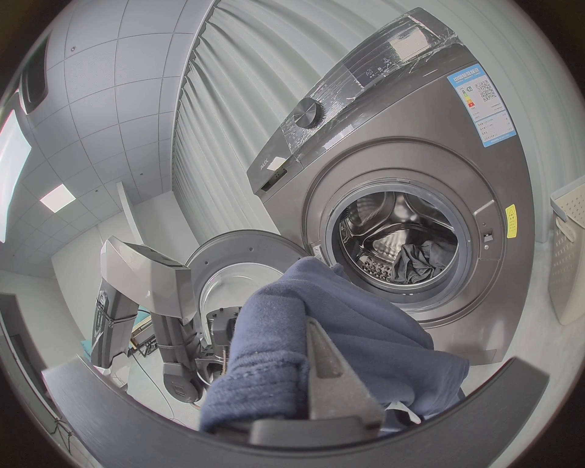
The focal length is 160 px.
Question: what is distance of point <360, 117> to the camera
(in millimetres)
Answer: 208 millimetres

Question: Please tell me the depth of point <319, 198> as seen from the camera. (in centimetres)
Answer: 35.7 centimetres

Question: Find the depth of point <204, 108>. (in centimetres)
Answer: 119.7 centimetres

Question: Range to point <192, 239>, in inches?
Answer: 127.7 inches

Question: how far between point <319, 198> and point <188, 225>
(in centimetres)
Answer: 385.2 centimetres

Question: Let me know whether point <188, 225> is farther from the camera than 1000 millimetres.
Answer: yep

